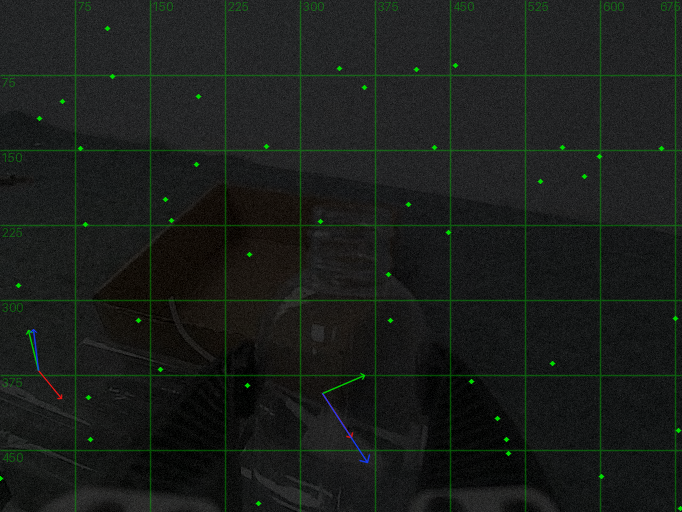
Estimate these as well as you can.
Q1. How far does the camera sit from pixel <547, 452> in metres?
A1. 0.259 m.

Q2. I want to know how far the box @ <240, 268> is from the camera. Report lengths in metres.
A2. 0.384 m.

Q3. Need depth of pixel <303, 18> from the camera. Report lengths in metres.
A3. 0.437 m.

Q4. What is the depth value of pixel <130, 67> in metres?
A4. 0.531 m.

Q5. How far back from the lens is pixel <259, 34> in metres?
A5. 0.460 m.

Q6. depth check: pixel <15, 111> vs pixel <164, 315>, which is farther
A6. Pixel <15, 111>.

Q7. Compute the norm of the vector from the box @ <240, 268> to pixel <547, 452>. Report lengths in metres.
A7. 0.250 m.

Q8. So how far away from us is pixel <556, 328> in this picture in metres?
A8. 0.336 m.

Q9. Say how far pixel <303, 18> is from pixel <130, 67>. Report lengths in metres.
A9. 0.220 m.

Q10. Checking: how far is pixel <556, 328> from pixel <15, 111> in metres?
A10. 0.702 m.

